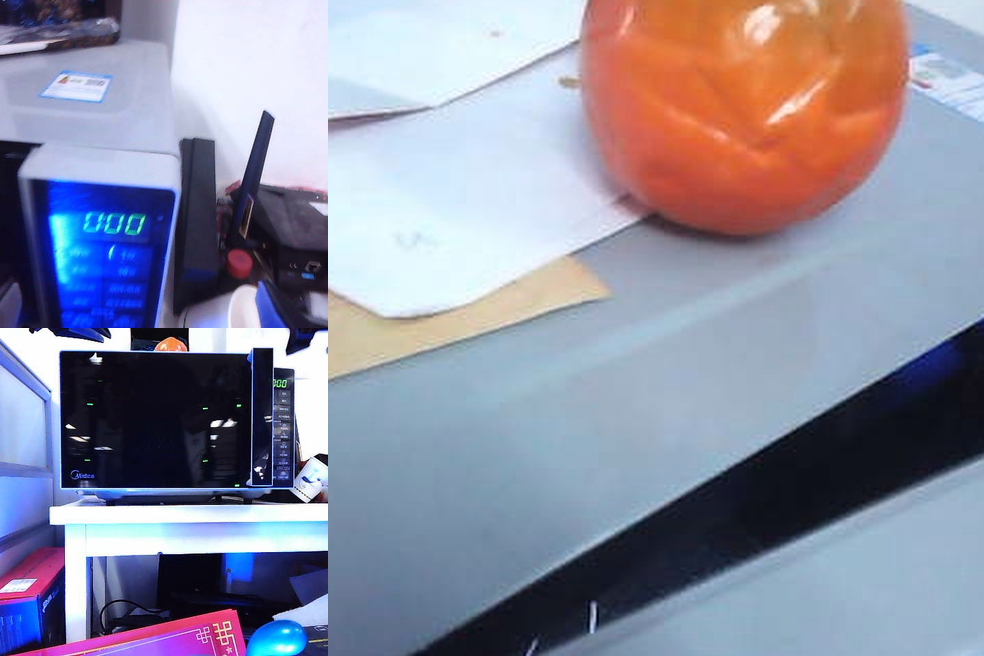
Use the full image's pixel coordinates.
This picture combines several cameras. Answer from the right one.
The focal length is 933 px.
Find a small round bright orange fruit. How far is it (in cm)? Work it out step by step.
Location: (739, 58)
Opposite edges: (580, 59), (908, 59)
Span in the image = 908 - 580 = 328 px
Actual span ≈ 7.2 cm
Distance from the camera = focal length · actual span / span in the image = 933 · 7.2 / 328 = 20.5 cm
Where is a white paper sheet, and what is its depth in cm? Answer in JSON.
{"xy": [366, 145], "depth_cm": 23.2}
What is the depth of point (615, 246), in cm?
21.9
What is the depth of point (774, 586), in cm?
14.7
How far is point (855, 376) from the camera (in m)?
0.20
